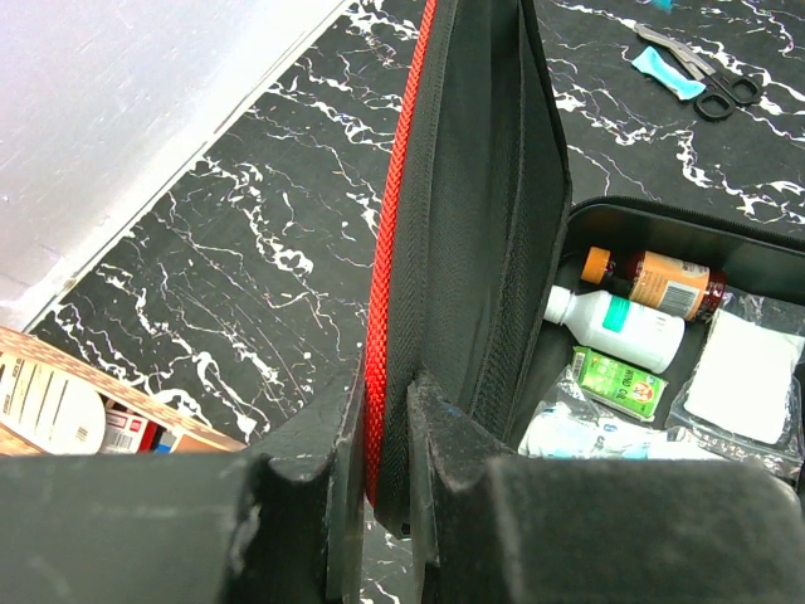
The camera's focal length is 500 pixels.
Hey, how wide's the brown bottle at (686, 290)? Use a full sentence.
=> The true width of the brown bottle at (686, 290) is 0.040 m.
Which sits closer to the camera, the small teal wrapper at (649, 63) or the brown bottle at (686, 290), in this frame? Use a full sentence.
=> For the small teal wrapper at (649, 63) versus the brown bottle at (686, 290), closer to the camera is the brown bottle.
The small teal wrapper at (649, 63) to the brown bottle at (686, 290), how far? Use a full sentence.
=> The small teal wrapper at (649, 63) and the brown bottle at (686, 290) sit about 0.273 m from each other.
